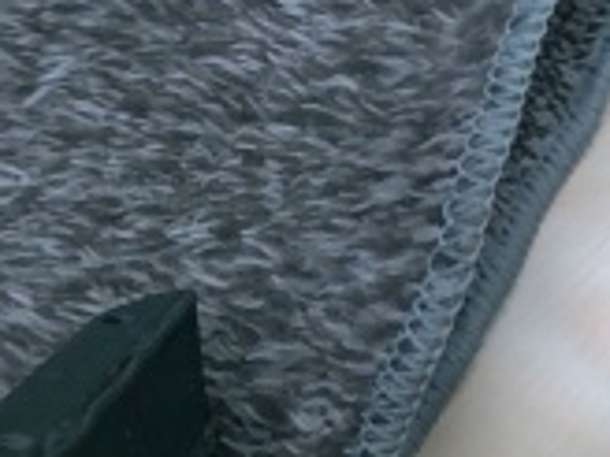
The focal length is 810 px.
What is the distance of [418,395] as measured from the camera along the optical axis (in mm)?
88

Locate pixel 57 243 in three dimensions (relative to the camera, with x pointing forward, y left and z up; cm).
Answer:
(10.4, 2.9, -0.2)

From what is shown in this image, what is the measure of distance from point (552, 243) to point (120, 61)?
0.211ft

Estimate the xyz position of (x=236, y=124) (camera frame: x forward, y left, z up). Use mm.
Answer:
(108, 8, 13)

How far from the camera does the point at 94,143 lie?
0.11 metres

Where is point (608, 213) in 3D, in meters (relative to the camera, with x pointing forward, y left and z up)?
(0.114, -0.045, 0.002)

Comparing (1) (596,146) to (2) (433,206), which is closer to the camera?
(2) (433,206)

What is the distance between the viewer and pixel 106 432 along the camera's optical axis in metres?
0.07

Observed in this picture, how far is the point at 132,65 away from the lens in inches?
4.50

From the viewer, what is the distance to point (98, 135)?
0.11m

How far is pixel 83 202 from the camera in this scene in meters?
0.11

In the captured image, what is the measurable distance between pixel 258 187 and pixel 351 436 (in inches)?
1.33

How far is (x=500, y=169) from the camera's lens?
3.80 inches

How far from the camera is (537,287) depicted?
11.0 centimetres

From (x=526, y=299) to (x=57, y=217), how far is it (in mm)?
62

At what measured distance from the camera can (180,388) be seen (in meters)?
0.09

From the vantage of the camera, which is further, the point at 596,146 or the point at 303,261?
the point at 596,146

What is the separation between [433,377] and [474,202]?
21mm

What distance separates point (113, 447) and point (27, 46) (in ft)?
0.22

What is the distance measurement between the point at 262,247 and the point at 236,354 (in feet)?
0.04
